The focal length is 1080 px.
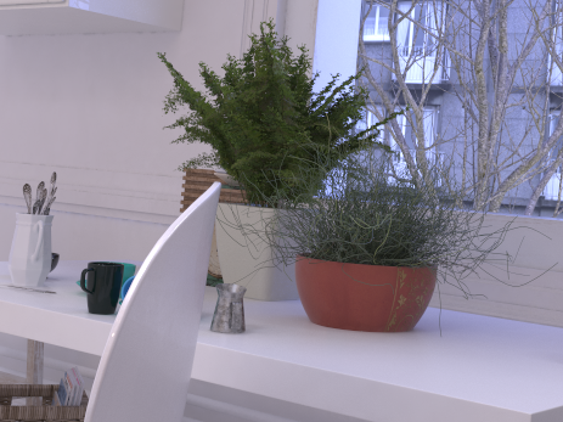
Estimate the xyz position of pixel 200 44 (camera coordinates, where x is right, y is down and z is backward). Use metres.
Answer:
(-0.22, -0.46, -2.99)

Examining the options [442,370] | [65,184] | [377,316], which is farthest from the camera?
[65,184]

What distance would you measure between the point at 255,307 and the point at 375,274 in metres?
0.33

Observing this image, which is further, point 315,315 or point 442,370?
point 315,315

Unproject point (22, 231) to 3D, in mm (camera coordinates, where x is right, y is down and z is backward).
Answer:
(-463, 34, -2017)

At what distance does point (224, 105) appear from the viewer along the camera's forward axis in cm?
200

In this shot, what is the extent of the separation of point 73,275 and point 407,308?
0.83 m

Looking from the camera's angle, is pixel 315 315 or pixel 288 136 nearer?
pixel 315 315

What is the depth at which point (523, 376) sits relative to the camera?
1.41m

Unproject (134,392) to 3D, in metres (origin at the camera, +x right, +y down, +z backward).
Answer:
(-0.13, 0.16, -0.98)

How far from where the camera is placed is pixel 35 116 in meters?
3.46

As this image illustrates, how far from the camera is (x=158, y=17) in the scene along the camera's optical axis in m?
2.98

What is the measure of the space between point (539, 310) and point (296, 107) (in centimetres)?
69

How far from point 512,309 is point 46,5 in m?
1.41

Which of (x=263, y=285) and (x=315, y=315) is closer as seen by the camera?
(x=315, y=315)

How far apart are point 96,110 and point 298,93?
1.35 meters

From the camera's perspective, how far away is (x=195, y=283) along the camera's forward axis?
1.08 m

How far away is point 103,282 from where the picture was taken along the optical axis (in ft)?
5.61

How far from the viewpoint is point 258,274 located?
2039mm

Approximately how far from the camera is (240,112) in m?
2.03

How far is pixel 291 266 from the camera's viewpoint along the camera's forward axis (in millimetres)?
2063

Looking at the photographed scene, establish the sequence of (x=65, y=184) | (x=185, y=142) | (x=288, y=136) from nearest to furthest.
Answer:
1. (x=288, y=136)
2. (x=185, y=142)
3. (x=65, y=184)

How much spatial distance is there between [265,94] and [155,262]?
108 centimetres
